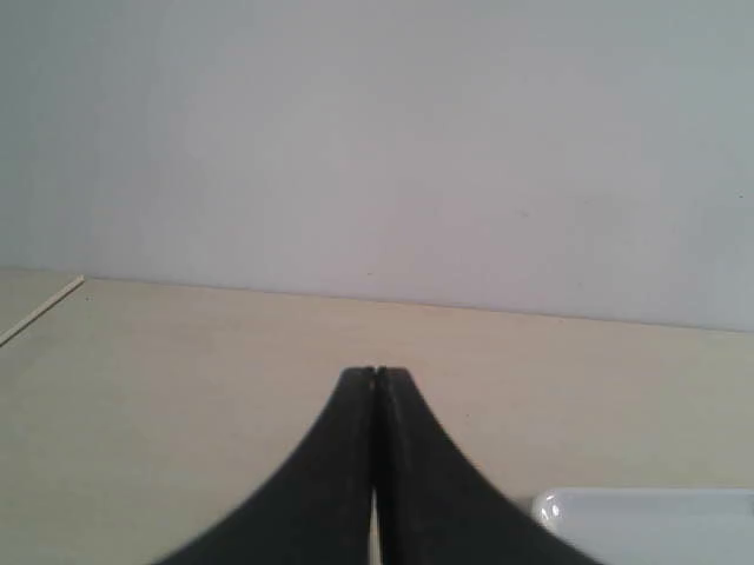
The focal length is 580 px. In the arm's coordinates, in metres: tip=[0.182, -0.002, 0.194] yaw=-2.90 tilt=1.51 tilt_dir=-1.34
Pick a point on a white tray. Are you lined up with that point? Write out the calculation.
White tray: at (642, 523)
Spot straight below the gripper: below the image
Offset right in the image: about 0.204 m
Offset up in the image: about 0.204 m
Image right, in the arm's axes = (cos(yaw), sin(yaw)) = (cos(-2.90), sin(-2.90)) = (-0.971, -0.239)
Image up, in the arm's axes = (-sin(yaw), cos(yaw)) = (0.239, -0.971)
Move = offset right * image right + offset up * image up = 0.204 * (-0.971, -0.239) + 0.204 * (0.239, -0.971) = (-0.149, -0.247) m
Target = tip + move = (0.182, -0.002) + (-0.149, -0.247) = (0.033, -0.249) m
Length of the move = sqrt((-0.149)^2 + (-0.247)^2) = 0.288 m
Lined up (within 0.02 m)? 0.288 >= 0.02, so no
